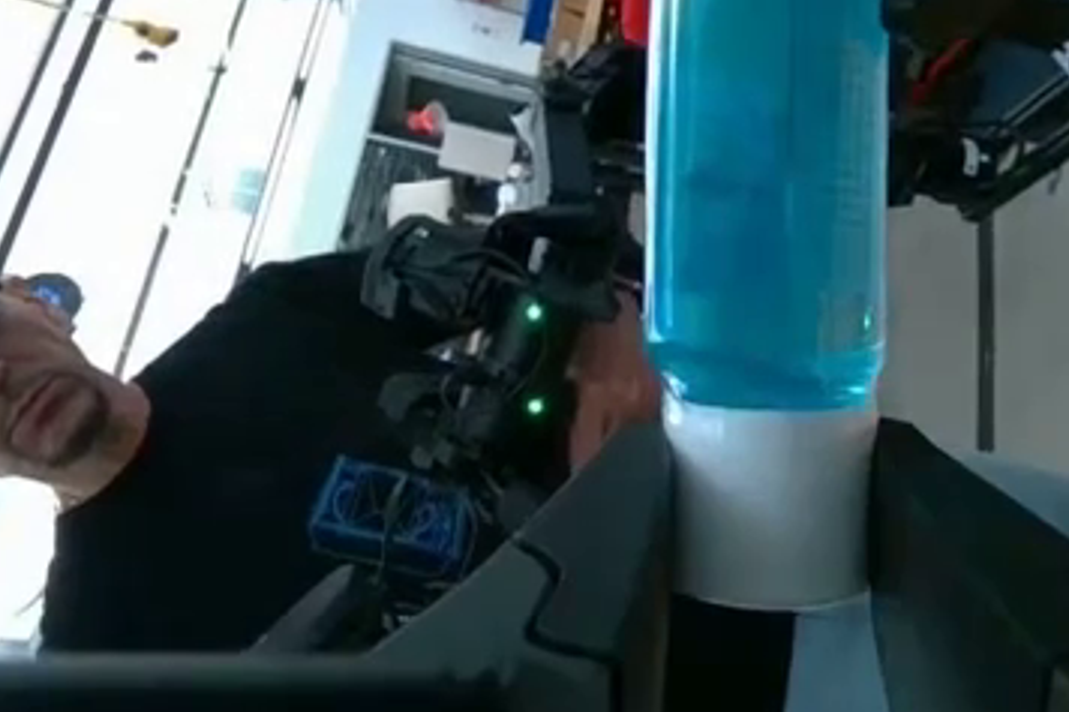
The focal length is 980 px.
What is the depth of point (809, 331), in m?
0.094
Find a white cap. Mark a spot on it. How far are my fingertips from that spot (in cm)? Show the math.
Where the fingertips would meet: at (767, 460), depth: about 10.9 cm
White cap: at (770, 467), depth: about 9.5 cm
Ahead = object depth - fingertip depth = 9.5 - 10.9 = -1.4 cm
Right of the fingertips: about -0.1 cm
Down from the fingertips: about -0.2 cm
Straight-line distance = sqrt(ahead^2 + right^2 + down^2) = sqrt((-1.4)^2 + (-0.1)^2 + (-0.2)^2) = 1.4 cm
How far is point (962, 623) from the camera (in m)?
0.074
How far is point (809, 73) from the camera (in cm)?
9.5
